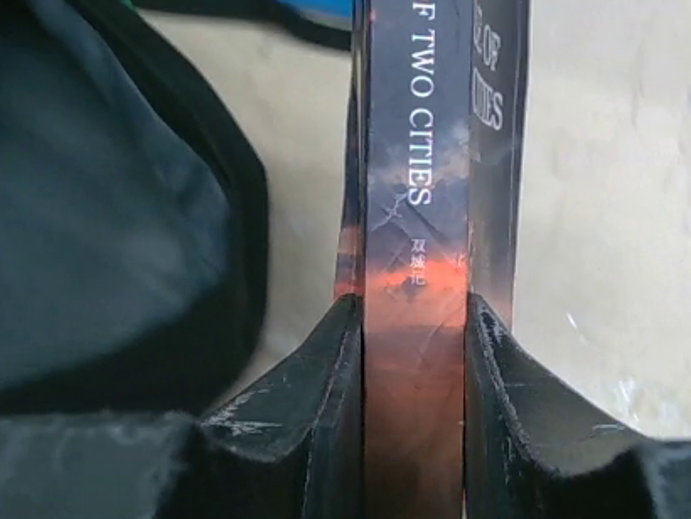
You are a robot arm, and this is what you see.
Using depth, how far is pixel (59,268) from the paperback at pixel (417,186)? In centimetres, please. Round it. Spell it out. Twenty-nine centimetres
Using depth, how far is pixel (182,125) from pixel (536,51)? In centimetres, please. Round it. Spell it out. Thirty centimetres
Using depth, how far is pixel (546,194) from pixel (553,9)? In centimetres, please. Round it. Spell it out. Sixteen centimetres
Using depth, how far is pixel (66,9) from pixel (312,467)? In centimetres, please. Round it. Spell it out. Thirty-one centimetres
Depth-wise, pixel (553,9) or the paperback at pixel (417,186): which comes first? The paperback at pixel (417,186)
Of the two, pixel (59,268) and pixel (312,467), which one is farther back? Pixel (59,268)
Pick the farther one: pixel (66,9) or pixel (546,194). Pixel (546,194)
